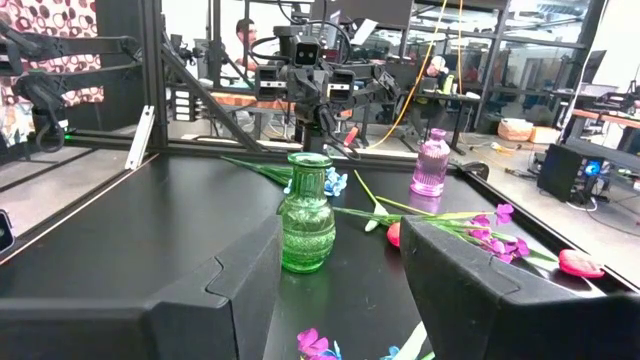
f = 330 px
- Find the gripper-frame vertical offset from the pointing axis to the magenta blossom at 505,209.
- It's 0.148 meters down.
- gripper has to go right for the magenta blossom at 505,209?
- Yes
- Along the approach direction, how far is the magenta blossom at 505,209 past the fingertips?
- The magenta blossom at 505,209: 0.313 meters.
